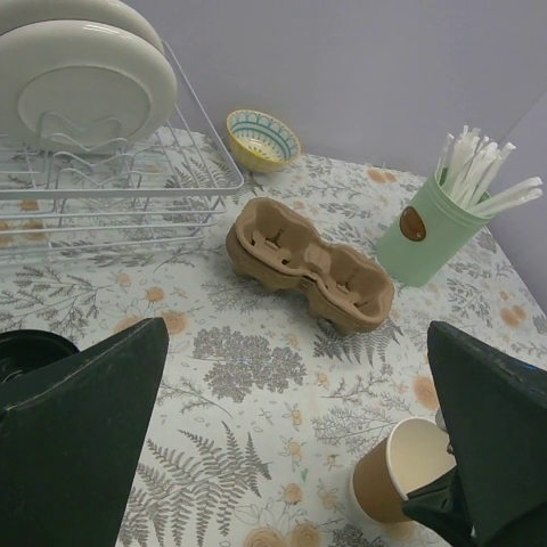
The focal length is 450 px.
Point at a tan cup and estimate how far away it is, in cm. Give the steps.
Position in the image: (411, 458)
Edge pixels: (363, 515), (436, 427)
Span in pixels = sqrt((436 - 363)^2 + (515 - 427)^2) = 114 px
Actual span ≈ 11.0 cm
Depth = focal length * actual span / span in pixels = 450 * 11.0 / 114 = 43.4 cm
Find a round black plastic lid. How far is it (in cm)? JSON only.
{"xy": [6, 356], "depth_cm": 35.0}
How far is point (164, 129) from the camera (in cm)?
68.1
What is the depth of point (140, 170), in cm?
60.2
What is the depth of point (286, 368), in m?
0.507
